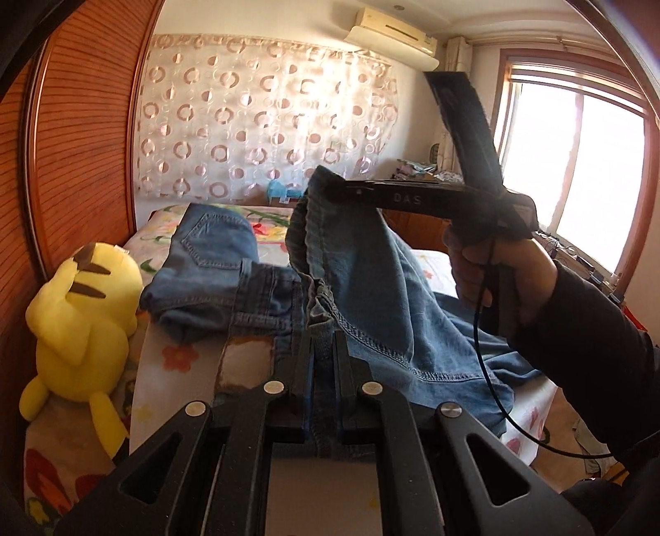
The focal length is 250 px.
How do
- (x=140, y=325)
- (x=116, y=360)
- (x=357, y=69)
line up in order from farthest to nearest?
(x=357, y=69) → (x=140, y=325) → (x=116, y=360)

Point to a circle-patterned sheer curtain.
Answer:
(264,120)

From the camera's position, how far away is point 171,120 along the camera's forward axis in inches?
57.41

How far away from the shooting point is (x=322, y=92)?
1.673 meters

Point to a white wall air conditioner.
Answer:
[395, 35]

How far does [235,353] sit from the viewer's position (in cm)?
22.7

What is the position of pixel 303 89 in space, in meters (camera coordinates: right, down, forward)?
(-0.165, -1.480, 1.626)

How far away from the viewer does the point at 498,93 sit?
1.253m

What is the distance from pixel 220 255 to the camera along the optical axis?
0.345m

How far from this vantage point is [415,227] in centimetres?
197.8

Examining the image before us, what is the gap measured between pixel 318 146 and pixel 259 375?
6.838 ft

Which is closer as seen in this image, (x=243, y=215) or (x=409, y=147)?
(x=243, y=215)

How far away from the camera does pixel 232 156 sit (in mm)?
1793

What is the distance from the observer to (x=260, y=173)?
6.381 feet

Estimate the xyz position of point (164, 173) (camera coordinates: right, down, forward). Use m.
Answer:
(-1.308, -0.849, 1.675)

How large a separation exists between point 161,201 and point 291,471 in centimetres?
226.0

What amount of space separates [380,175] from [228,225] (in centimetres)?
209.0

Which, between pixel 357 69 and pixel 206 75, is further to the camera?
pixel 357 69

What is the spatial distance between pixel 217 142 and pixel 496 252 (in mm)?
2087
